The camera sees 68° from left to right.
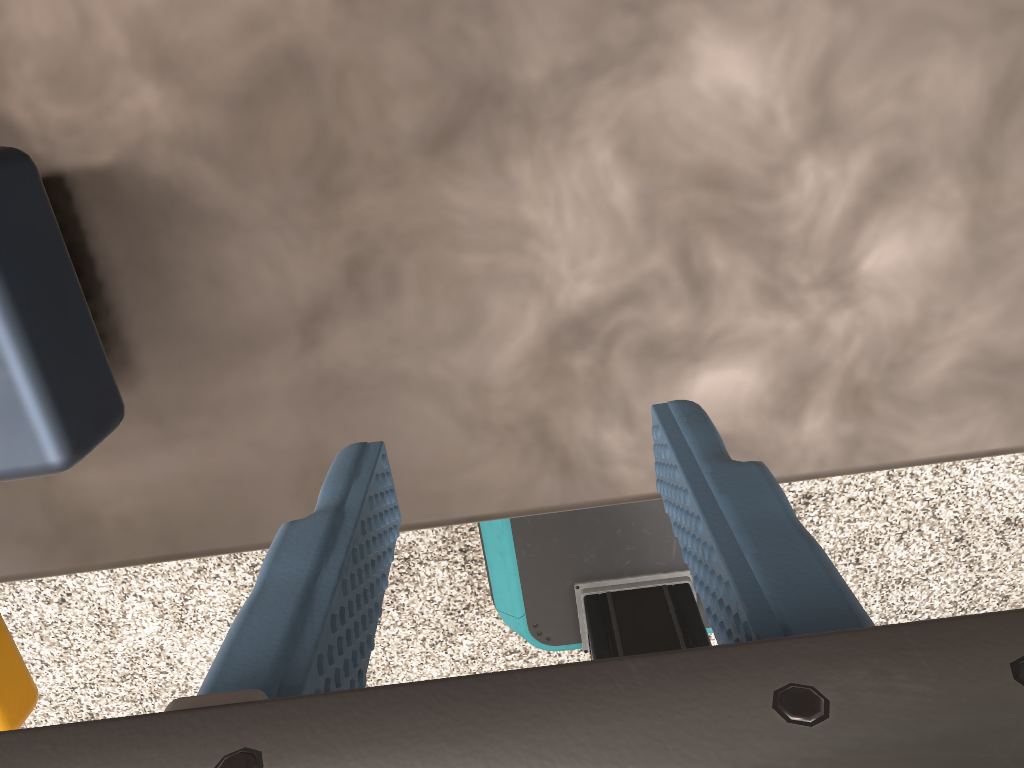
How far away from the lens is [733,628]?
0.10 metres

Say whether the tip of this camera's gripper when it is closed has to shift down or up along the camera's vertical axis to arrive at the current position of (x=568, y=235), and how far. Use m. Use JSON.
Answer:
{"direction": "up", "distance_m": 0.089}

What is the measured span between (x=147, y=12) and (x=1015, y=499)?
1.59m

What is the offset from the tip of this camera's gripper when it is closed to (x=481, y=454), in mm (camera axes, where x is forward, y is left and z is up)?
(245, 19, -21)

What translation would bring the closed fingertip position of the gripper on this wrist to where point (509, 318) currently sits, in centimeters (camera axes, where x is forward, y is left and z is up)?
(21.6, 0.4, 5.0)

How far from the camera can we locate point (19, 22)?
32.6 centimetres

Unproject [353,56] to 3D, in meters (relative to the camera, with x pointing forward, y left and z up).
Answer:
(0.333, 0.070, 0.144)

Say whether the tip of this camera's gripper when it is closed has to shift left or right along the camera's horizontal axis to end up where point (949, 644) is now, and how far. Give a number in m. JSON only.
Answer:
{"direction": "right", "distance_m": 0.038}

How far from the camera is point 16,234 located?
29.5cm

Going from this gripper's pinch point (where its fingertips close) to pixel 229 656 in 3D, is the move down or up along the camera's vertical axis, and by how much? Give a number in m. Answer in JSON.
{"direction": "down", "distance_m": 0.020}

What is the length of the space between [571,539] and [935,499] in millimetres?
761

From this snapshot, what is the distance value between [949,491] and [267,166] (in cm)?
143.2

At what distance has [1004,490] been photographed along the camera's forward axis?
1.40 metres

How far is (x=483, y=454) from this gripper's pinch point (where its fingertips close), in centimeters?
24.6

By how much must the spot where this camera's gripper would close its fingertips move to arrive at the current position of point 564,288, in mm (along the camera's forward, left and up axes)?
(210, -24, 64)

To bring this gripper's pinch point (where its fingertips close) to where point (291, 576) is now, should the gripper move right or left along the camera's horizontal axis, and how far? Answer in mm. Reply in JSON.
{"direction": "left", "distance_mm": 36}

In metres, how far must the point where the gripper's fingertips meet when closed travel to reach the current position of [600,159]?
0.23

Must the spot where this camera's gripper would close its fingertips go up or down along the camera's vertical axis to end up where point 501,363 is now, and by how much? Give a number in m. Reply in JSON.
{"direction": "up", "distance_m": 0.028}

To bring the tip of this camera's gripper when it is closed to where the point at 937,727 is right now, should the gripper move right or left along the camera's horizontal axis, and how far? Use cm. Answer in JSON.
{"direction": "right", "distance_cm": 3.3}

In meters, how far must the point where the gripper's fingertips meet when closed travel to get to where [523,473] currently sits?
0.25
